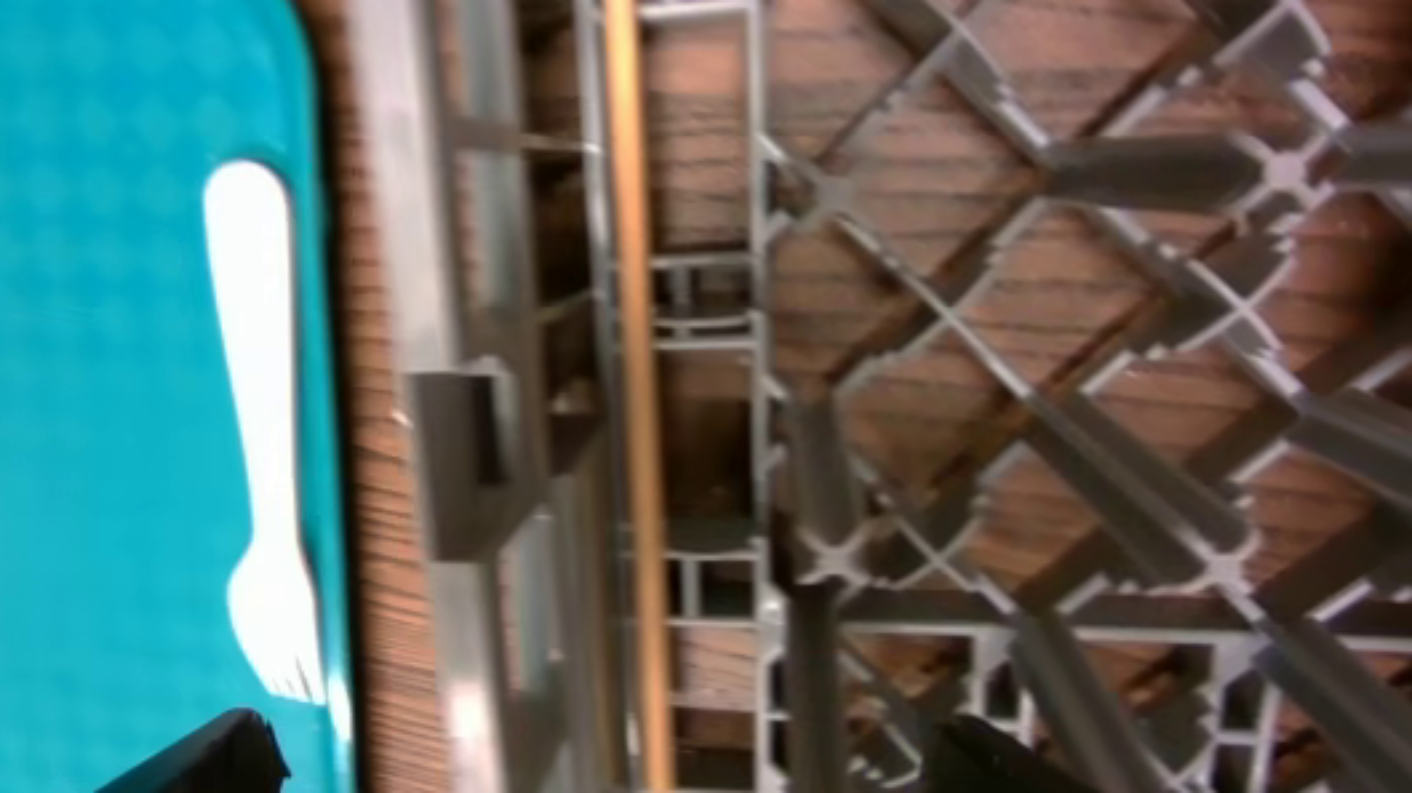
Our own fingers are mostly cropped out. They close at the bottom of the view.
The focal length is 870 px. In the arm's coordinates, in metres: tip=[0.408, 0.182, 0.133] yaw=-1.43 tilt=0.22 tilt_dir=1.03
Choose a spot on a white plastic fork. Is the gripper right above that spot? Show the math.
White plastic fork: at (246, 204)
Going straight down, the gripper lands at: (690, 436)
Gap right in the image ≈ -0.113 m
Gap up in the image ≈ 0.055 m
Image right, in the arm's axes = (cos(yaw), sin(yaw)) = (cos(-1.43), sin(-1.43)) = (0.140, -0.990)
Image up, in the arm's axes = (-sin(yaw), cos(yaw)) = (0.990, 0.140)
Move = gap right × image right + gap up × image up = -0.113 × (0.140, -0.990) + 0.055 × (0.990, 0.140) = (0.039, 0.120) m
Goal = tip + move = (0.408, 0.182) + (0.039, 0.120) = (0.447, 0.302) m
Length of the move = √(0.039² + 0.120²) = 0.126 m
Lined up (within 0.02 m)? 0.126 ≥ 0.02, so no
